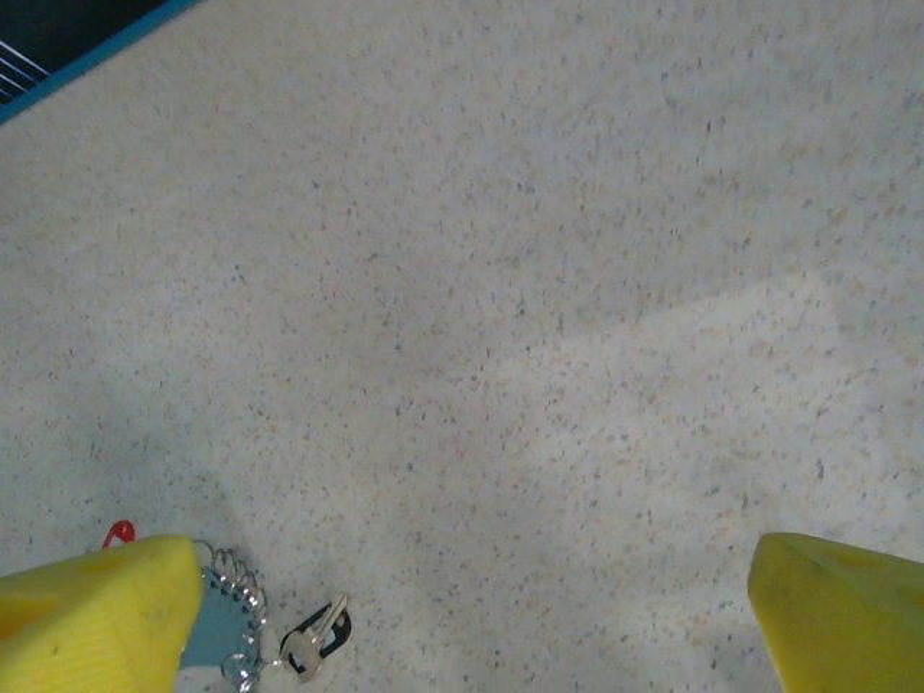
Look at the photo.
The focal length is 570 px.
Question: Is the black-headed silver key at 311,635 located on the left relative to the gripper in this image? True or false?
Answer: True

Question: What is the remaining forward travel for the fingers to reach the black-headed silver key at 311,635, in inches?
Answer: 5 inches

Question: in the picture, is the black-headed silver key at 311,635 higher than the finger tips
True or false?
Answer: False

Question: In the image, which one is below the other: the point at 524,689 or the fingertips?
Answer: The point at 524,689

